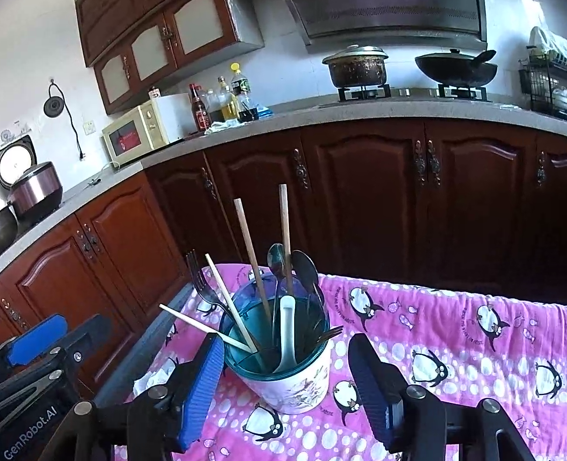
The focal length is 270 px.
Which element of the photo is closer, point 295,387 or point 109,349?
point 295,387

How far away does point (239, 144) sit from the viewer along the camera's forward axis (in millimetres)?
941

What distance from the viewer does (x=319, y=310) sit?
26.9 cm

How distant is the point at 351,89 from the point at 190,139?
0.707 meters

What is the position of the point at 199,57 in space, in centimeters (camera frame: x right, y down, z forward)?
(-39.6, -85.8, 106.6)

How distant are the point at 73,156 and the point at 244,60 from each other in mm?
1126

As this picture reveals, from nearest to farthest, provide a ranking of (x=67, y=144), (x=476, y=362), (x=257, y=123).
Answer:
(x=476, y=362) → (x=257, y=123) → (x=67, y=144)

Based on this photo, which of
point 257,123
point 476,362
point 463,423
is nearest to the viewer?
point 463,423

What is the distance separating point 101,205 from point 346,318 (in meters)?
1.073

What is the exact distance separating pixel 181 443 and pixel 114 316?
1212 mm

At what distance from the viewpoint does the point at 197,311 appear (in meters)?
0.456

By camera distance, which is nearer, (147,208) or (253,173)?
(253,173)

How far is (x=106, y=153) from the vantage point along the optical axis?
1427mm

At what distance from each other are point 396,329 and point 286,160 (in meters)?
0.710

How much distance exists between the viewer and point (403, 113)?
26.67 inches

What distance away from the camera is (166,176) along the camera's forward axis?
1.140m

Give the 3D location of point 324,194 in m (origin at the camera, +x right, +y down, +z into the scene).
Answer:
(0.144, -0.127, 0.929)

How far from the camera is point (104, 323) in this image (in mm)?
130

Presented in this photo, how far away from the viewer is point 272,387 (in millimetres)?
225

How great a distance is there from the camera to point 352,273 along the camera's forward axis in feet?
3.471

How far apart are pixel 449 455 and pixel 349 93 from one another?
113.3 centimetres

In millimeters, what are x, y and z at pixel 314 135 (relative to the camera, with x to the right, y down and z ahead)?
(97, -311, 832)

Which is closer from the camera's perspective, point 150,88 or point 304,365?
point 304,365
